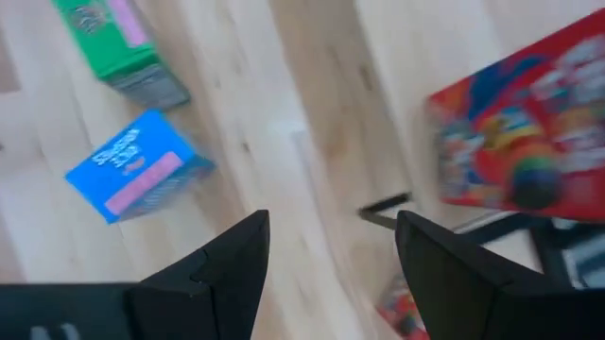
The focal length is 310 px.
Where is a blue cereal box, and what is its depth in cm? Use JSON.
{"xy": [142, 168], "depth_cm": 19.9}
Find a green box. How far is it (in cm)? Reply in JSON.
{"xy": [108, 27], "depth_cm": 20.0}
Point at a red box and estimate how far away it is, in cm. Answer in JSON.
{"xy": [520, 113], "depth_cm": 14.5}
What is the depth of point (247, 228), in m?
0.088
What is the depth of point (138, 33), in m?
0.203
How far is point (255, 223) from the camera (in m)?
0.092
